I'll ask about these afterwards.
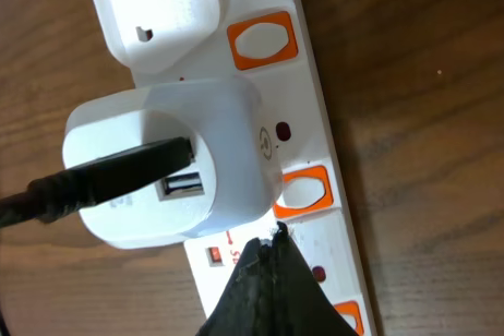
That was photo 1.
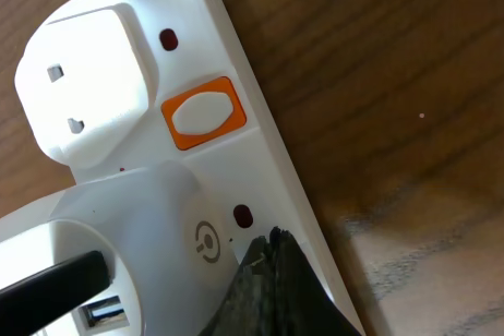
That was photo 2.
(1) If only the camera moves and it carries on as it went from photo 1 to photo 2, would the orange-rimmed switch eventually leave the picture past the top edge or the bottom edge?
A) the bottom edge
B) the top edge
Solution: A
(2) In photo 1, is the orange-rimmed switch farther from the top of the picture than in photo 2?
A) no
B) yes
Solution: A
